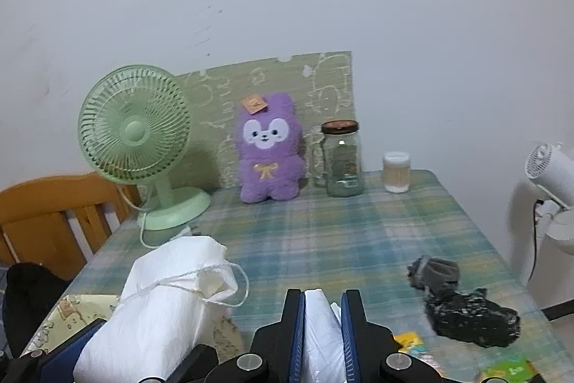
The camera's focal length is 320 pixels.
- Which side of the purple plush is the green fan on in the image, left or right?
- left
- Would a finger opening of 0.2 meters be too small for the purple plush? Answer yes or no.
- no
